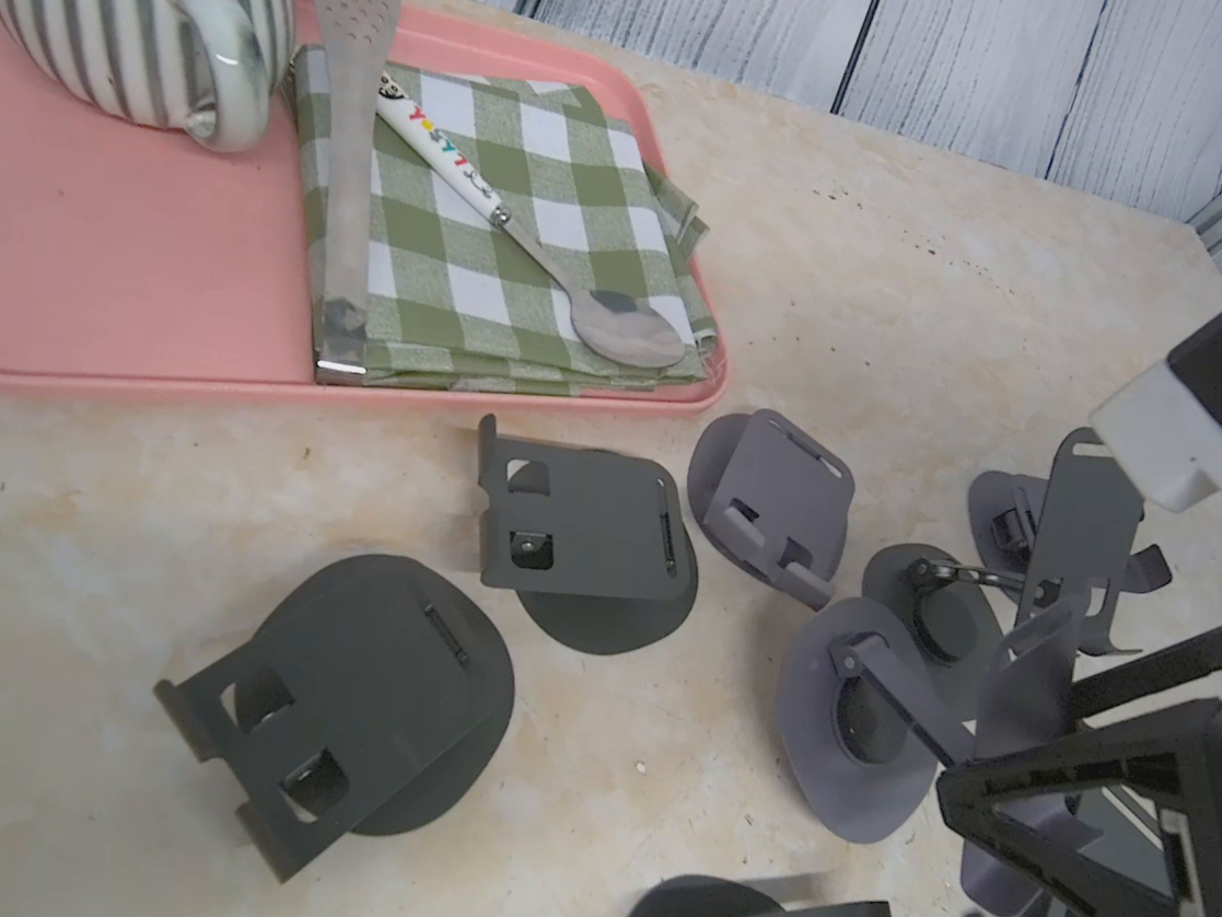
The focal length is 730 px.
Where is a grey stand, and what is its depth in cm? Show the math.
Location: (586, 544)
Endpoints: (551, 636), (605, 451)
Size in pixels = √((605 − 551)² + (636 − 451)²) = 193 px
Physical size ≈ 7.0 cm
Distance from the camera = focal length × physical size ÷ size in pixels = 730 × 7.0 ÷ 193 = 26.5 cm
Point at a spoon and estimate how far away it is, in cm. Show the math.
Location: (623, 329)
Endpoints: (389, 125), (665, 365)
Size in pixels = √((665 − 389)² + (365 − 125)²) = 366 px
Physical size ≈ 15.1 cm
Distance from the camera = focal length × physical size ÷ size in pixels = 730 × 15.1 ÷ 366 = 30.1 cm
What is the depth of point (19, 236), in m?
0.246
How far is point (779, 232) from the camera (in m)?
0.431
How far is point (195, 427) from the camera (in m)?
0.246
